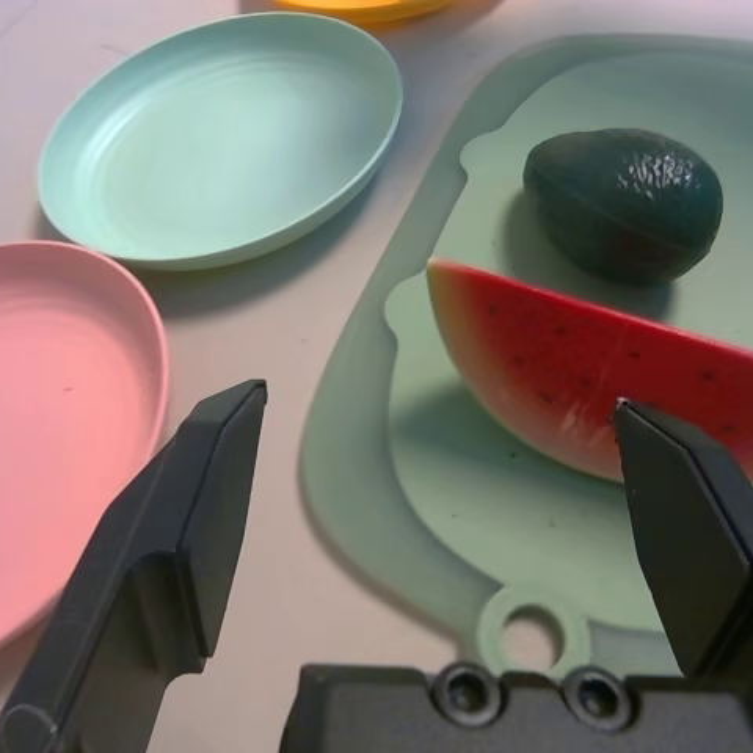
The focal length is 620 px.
[request] Does the pale pink plate at x=29, y=364 appear somewhere other than right of the photo's centre?
[reply] Yes.
[request] Suppose the dark green avocado gets bumped rightward in the photo. Does that move it toward the centre?
[reply] No.
